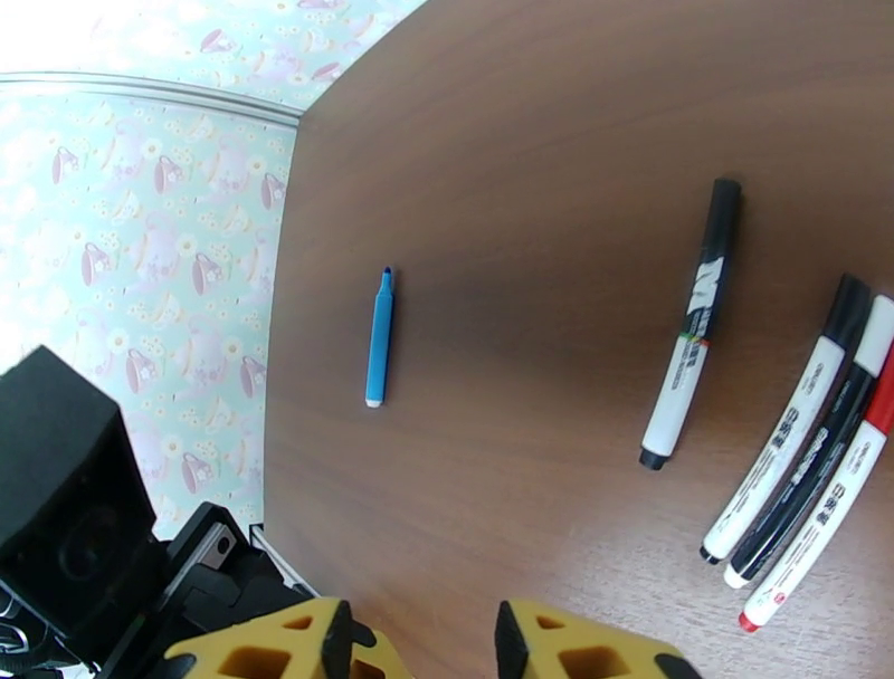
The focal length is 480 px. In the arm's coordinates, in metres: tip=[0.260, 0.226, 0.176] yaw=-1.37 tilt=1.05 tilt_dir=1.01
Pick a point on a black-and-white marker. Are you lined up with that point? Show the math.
Black-and-white marker: at (690, 330)
Going straight down, the gripper lands at: (707, 510)
Gap right in the picture ~ 0.002 m
Gap up in the picture ~ 0.084 m
Picture right, in the arm's axes = (cos(yaw), sin(yaw)) = (cos(-1.37), sin(-1.37)) = (0.199, -0.980)
Picture up, in the arm's axes = (-sin(yaw), cos(yaw)) = (0.980, 0.199)
Move = gap right * picture right + gap up * picture up = 0.002 * (0.199, -0.980) + 0.084 * (0.980, 0.199) = (0.083, 0.015) m
Target = tip + move = (0.260, 0.226) + (0.083, 0.015) = (0.343, 0.241) m
Length of the move = sqrt(0.083**2 + 0.015**2) = 0.084 m
Lined up (within 0.02 m)? 0.084 >= 0.02, so no
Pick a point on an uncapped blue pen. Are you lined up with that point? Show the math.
Uncapped blue pen: at (381, 334)
Going straight down, the gripper lands at: (707, 510)
Gap right in the picture ~ -0.262 m
Gap up in the picture ~ 0.134 m
Picture right, in the arm's axes = (cos(yaw), sin(yaw)) = (cos(-1.37), sin(-1.37)) = (0.199, -0.980)
Picture up, in the arm's axes = (-sin(yaw), cos(yaw)) = (0.980, 0.199)
Move = gap right * picture right + gap up * picture up = -0.262 * (0.199, -0.980) + 0.134 * (0.980, 0.199) = (0.079, 0.283) m
Target = tip + move = (0.260, 0.226) + (0.079, 0.283) = (0.339, 0.509) m
Length of the move = sqrt(0.079**2 + 0.283**2) = 0.294 m
Lined up (within 0.02 m)? 0.294 >= 0.02, so no
